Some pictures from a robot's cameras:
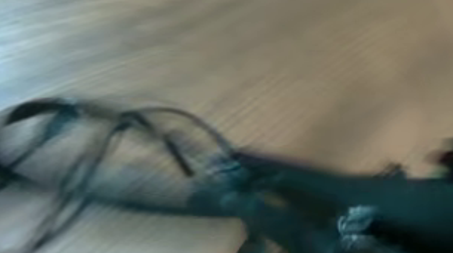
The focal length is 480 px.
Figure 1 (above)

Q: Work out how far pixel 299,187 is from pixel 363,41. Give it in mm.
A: About 542 millimetres.
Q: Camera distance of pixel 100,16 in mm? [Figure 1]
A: Looks like 450 millimetres.
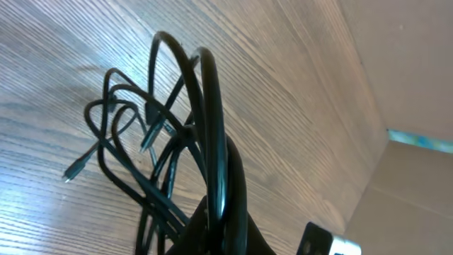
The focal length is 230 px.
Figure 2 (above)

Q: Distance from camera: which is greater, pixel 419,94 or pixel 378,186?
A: Pixel 378,186 is the farther one.
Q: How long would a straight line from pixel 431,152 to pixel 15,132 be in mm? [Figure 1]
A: It comes to 567 millimetres.
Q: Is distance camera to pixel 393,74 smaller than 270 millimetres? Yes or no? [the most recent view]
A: No.
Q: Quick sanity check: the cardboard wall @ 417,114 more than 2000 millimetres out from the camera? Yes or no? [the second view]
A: No.
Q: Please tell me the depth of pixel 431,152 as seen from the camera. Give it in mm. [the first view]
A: It's about 715 millimetres away.
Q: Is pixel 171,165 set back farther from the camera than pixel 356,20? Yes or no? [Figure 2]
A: No.
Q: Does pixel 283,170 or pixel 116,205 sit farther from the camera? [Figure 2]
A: I'd go with pixel 283,170.
